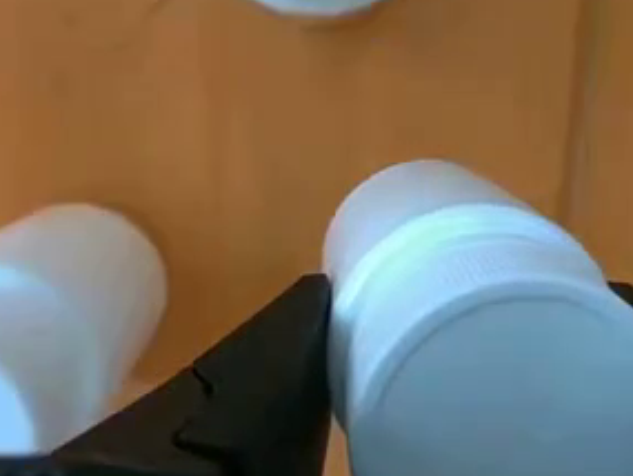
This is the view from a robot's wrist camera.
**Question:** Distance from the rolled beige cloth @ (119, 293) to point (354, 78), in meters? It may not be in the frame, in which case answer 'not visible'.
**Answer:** not visible

**Question:** Give me the direct distance from point (567, 27) to the bottle @ (496, 390). I need it in meters. It may not be in the frame, in which case answer 'not visible'.
**Answer:** Approx. 0.116 metres.

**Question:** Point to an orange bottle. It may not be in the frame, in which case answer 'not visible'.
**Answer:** not visible

**Question:** How much more depth does point (463, 16) have than point (569, 285), in meters?
**Answer:** Approx. 0.090 metres.

**Question:** Compare the depth of point (456, 330) and point (156, 354). Which is farther?
**Answer:** Point (156, 354).

